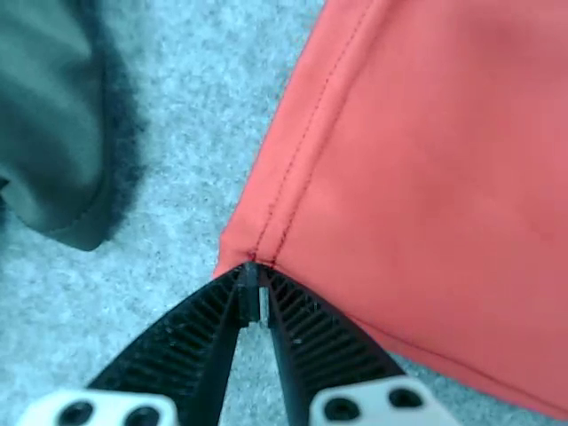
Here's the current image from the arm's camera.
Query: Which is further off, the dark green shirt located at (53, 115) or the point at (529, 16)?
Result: point at (529, 16)
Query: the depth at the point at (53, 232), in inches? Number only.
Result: 4.2
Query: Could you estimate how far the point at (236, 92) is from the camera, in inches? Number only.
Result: 4.9
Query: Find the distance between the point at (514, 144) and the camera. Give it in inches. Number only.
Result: 4.9
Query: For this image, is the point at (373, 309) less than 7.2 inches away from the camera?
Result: yes
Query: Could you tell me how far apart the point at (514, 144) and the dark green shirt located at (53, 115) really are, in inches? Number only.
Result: 5.1
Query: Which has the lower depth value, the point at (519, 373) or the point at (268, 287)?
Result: point at (268, 287)
